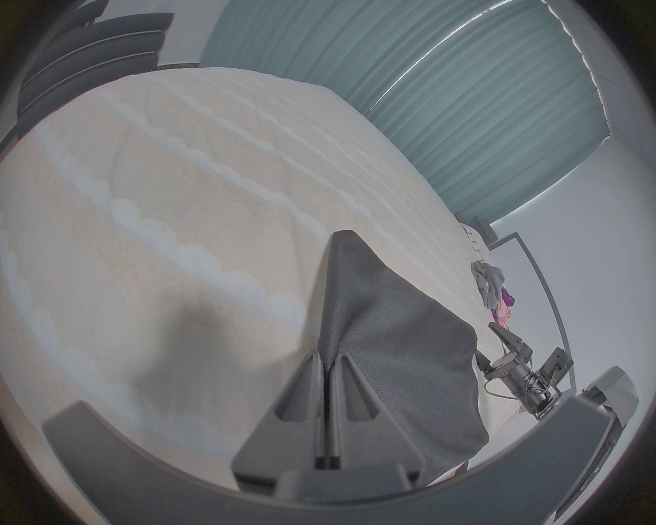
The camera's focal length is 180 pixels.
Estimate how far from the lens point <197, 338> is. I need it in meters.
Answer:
0.070
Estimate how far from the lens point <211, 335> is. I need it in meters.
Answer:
0.075
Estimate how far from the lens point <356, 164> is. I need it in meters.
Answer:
0.298
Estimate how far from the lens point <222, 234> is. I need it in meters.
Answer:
0.100
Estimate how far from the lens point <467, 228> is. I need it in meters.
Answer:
1.292
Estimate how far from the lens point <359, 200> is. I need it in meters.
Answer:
0.231
